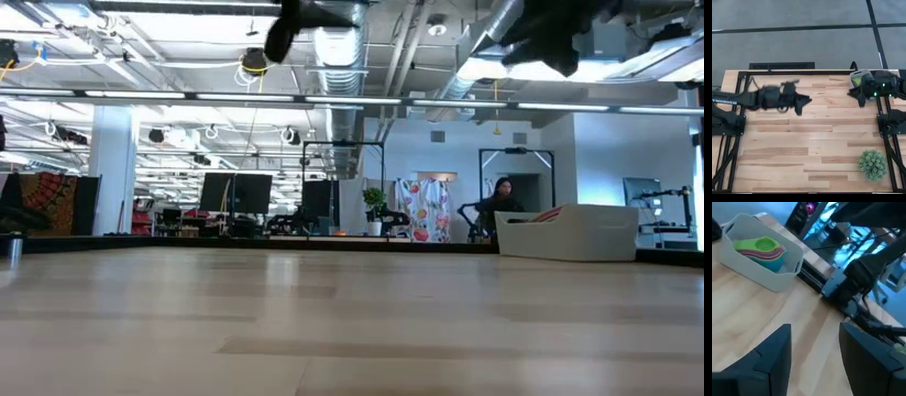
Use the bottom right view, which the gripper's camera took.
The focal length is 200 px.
Q1. What's the distance between the measuring cups at (758, 244) and pixel (789, 373) in inches? Digits only.
A1. 17.8

Q2. For my depth test, please say which of pixel (785, 203) and the measuring cups at (758, 244) is the farther object.
A2. pixel (785, 203)

Q3. I'd like the distance from the camera to pixel (895, 203). Measure in inches. Digits only.
A3. 11.6

Q4. Tell me the distance from the camera to the basket at (753, 270). Measure in inches. Digits only.
A4. 19.0

Q5. Are the camera and pixel (789, 373) separated by more than 7.3 in? Return a boolean.
A5. False

Q6. From where the camera is, is pixel (733, 274) the more distant one compared to pixel (767, 345)? Return a boolean.
A6. True

